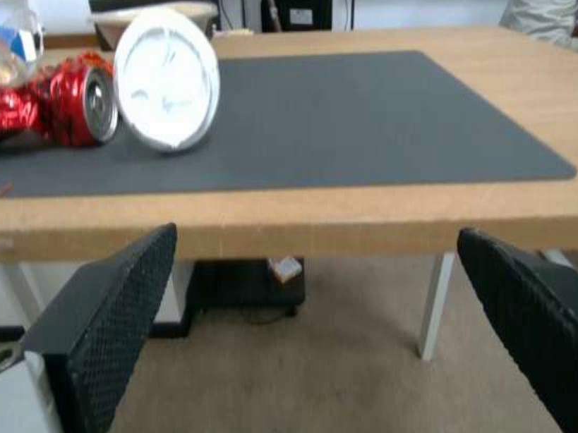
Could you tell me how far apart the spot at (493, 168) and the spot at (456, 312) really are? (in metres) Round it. 1.07 metres
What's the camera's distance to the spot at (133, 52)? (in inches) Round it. 10 inches
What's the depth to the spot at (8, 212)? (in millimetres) 244 millimetres
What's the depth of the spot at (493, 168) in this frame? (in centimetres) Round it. 26 centimetres
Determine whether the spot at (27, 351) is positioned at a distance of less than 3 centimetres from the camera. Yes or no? no
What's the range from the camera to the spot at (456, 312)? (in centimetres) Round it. 119 centimetres
